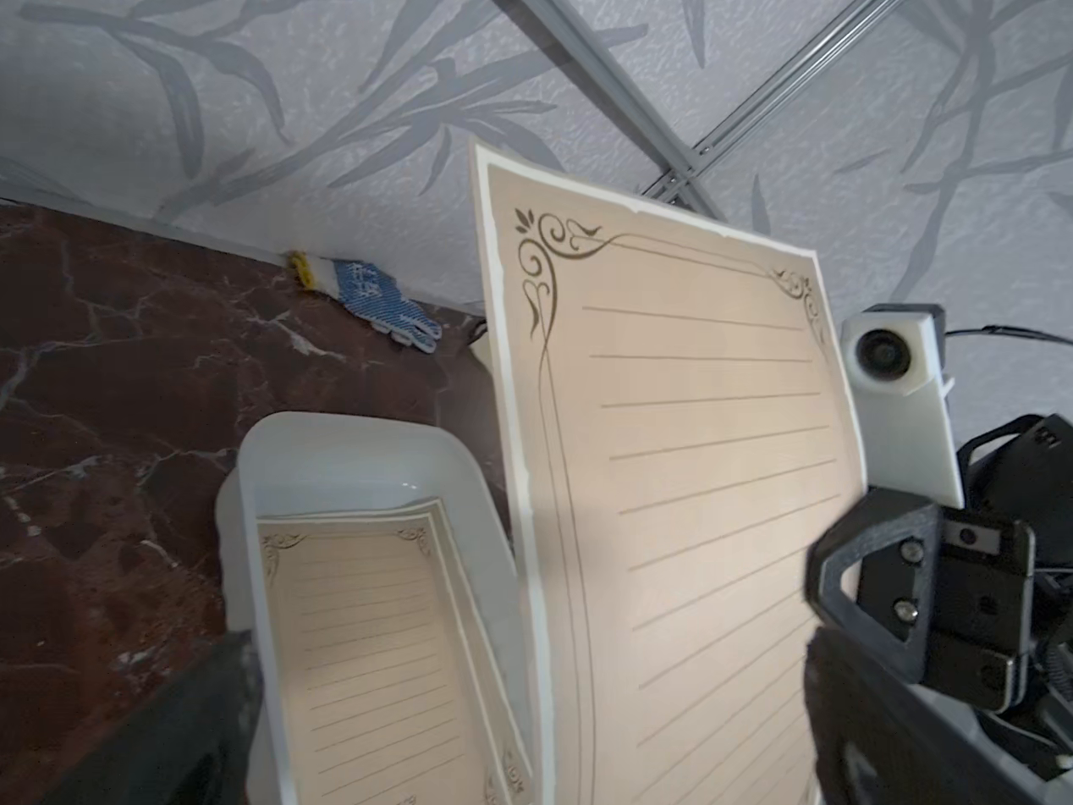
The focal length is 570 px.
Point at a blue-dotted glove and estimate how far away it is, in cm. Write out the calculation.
Position in the image: (382, 290)
Endpoints: (295, 250), (441, 336)
Span in the image = sqrt((441 - 295)^2 + (336 - 250)^2) = 169 px
True span: about 21.4 cm
Depth = focal length * true span / span in the image = 570 * 21.4 / 169 = 72.2 cm
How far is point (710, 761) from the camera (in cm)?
14.5
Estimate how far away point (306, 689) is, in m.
0.40
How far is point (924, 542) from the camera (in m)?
0.22
